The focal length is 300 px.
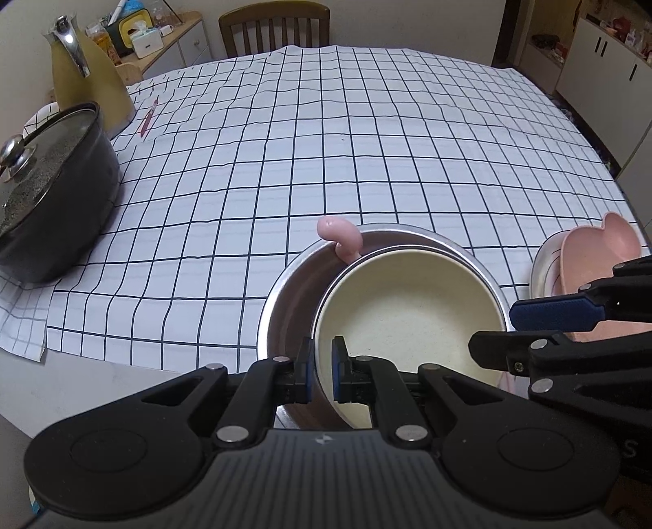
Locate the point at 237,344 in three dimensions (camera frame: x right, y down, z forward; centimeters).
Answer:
(-7.1, 6.2, 24.6)

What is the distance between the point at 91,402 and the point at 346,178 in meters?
0.37

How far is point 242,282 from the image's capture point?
276 millimetres

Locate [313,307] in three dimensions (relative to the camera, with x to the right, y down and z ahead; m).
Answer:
(-0.006, 0.028, 0.231)

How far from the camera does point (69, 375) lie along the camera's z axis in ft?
0.75

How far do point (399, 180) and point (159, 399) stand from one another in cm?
32.5

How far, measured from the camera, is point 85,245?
289mm

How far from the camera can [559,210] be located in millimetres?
308

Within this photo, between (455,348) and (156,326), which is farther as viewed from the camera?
(156,326)

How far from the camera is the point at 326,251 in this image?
23.1 centimetres

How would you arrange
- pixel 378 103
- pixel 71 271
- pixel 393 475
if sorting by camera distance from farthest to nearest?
pixel 378 103 → pixel 71 271 → pixel 393 475

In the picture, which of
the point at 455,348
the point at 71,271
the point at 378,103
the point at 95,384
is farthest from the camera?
the point at 378,103

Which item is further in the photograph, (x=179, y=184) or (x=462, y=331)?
(x=179, y=184)

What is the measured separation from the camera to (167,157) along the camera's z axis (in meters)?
0.38

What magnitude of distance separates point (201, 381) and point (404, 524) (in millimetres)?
71

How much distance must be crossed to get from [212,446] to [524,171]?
0.46 meters

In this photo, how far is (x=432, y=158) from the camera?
351 millimetres

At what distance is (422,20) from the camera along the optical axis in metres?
0.88

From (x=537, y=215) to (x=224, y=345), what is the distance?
0.38 m

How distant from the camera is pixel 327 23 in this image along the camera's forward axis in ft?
2.69

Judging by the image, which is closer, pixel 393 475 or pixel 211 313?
pixel 393 475

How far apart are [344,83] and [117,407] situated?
54.3 cm

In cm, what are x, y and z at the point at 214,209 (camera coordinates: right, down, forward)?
(-12.0, -6.9, 32.2)
